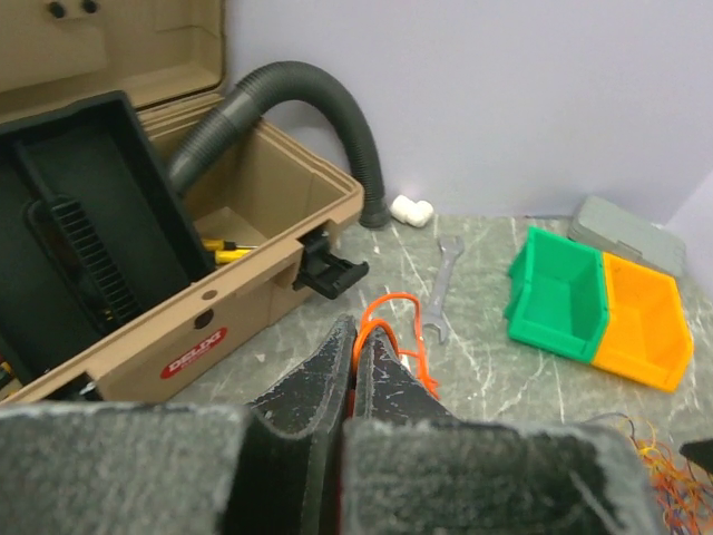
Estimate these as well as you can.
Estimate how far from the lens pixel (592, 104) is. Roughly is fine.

0.72m

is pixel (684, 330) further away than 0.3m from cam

yes

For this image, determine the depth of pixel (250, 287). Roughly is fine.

0.44m

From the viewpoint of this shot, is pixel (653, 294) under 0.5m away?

no

